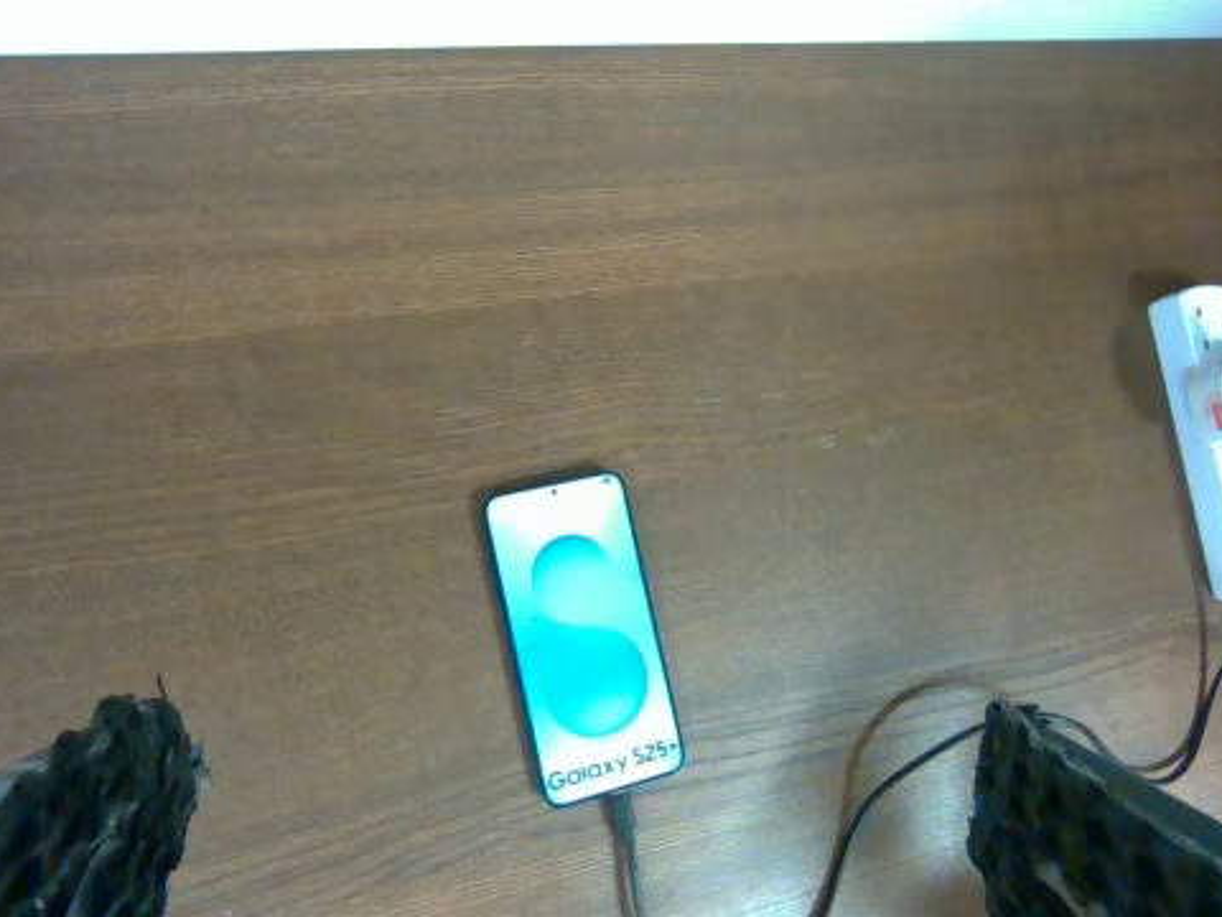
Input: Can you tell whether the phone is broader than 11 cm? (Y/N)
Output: N
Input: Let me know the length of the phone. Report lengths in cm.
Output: around 15.6 cm
